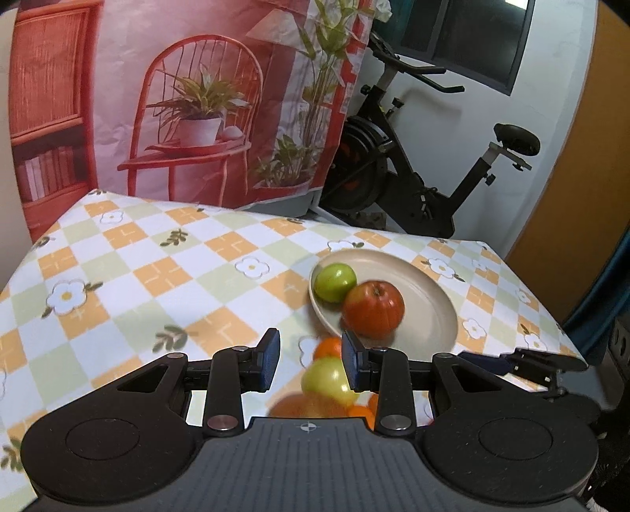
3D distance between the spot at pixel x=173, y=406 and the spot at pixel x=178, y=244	33.8 cm
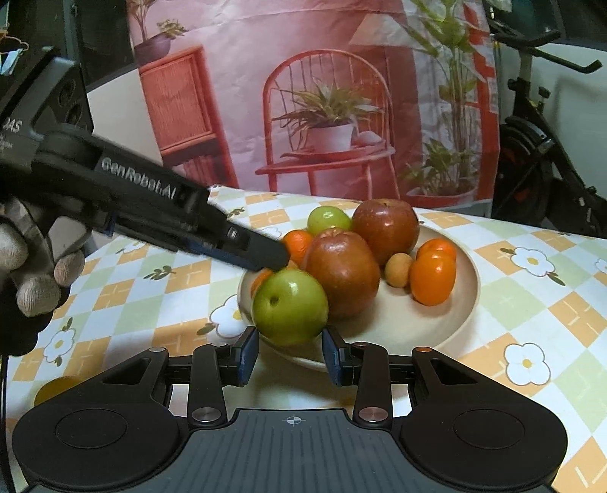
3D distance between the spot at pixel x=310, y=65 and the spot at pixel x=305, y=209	56.2 cm
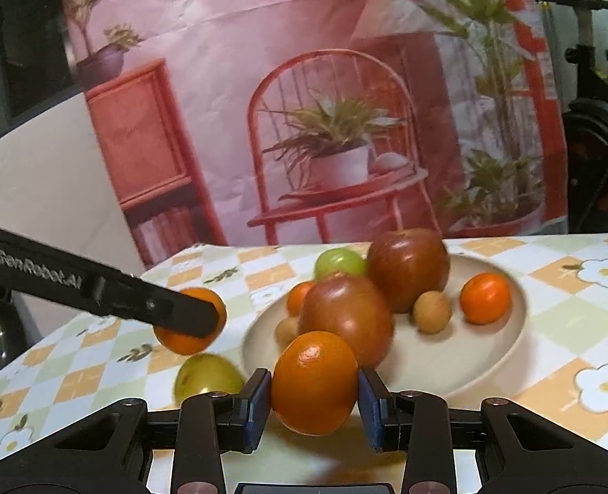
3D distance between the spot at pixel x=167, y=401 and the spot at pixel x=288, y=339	10.5 cm
